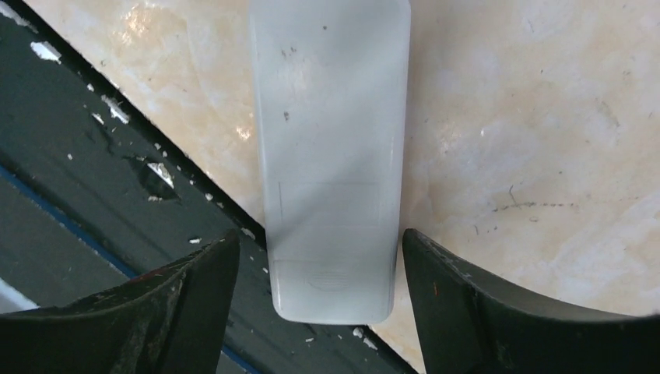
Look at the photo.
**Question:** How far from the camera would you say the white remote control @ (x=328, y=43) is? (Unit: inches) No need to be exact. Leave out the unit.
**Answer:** 4

